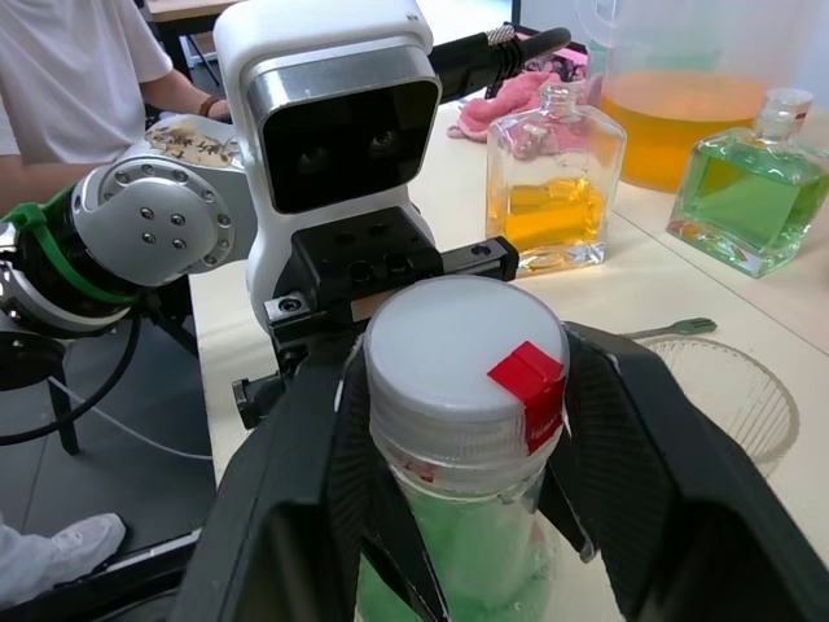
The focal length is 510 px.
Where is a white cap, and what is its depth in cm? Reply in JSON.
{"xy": [447, 424], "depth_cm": 8.1}
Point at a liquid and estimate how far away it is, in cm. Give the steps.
Position in the image: (551, 220)
Edges: (487, 231), (603, 219)
Size in pixels = √((603 - 487)² + (231 - 219)²) = 117 px
Real size ≈ 9.3 cm
Distance from the camera = focal length × real size / size in pixels = 510 × 9.3 / 117 = 40.5 cm
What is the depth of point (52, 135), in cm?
83.7
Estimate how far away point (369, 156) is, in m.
0.13
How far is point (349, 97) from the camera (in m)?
0.10
